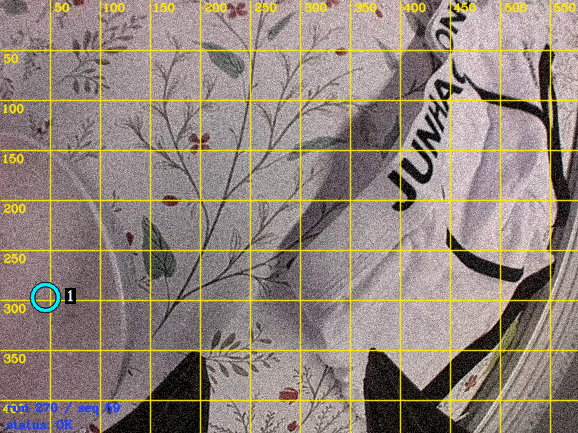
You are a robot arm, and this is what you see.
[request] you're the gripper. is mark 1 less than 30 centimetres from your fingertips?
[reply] Yes
